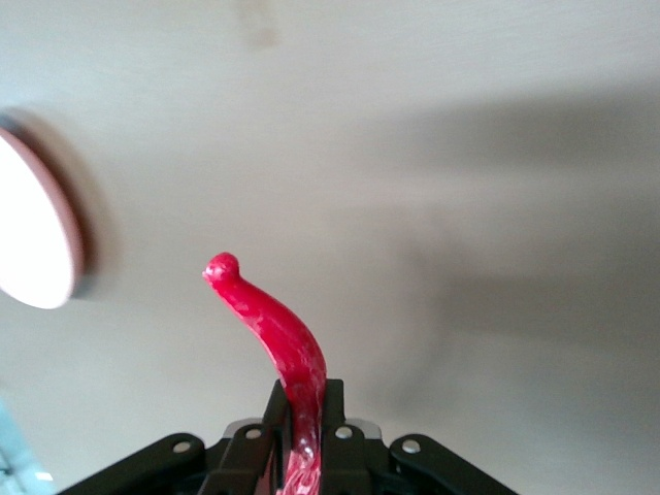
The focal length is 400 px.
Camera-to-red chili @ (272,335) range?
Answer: That's 138 mm.
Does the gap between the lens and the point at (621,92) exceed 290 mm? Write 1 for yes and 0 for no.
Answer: 0
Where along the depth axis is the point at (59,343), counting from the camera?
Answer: 496 mm from the camera.
